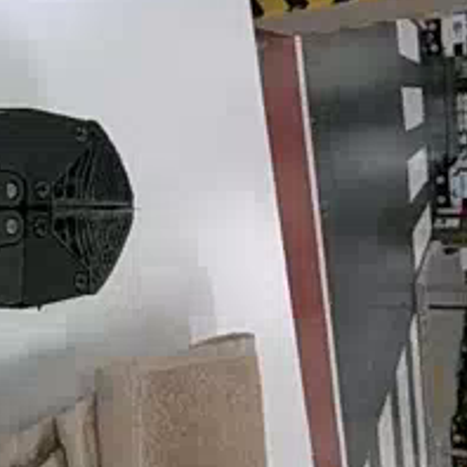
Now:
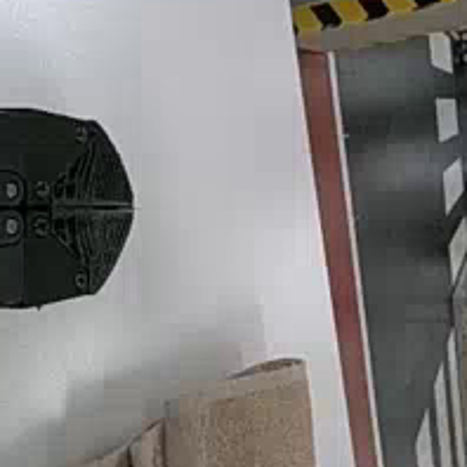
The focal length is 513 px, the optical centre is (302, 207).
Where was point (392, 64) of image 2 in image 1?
[359, 51]
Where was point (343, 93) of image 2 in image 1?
[309, 79]
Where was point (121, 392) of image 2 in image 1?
[53, 365]
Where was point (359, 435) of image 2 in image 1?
[322, 418]
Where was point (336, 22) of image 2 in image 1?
[303, 4]
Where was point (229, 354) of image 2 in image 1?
[176, 329]
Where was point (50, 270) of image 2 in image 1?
on the gripper
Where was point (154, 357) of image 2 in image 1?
[91, 329]
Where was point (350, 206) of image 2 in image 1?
[315, 191]
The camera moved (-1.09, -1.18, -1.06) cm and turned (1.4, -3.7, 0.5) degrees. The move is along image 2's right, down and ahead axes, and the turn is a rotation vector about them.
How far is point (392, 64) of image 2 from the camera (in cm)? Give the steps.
Match in image 1: (359, 51)
Lens distortion: small
With the camera's turn undone = (359, 51) rotated by (-1.4, 3.7, -0.5) degrees = (391, 63)
Parallax in x = 391 − 392 = -1 px, too small to triangulate
Depth by eye ≈ 439.5 cm
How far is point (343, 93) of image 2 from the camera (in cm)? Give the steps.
Match in image 1: (309, 79)
Lens distortion: small
With the camera's turn undone = (309, 79) rotated by (-1.4, 3.7, -0.5) degrees = (341, 92)
Parallax in x = 341 − 343 = -2 px, too small to triangulate
Depth by eye ≈ 315.5 cm
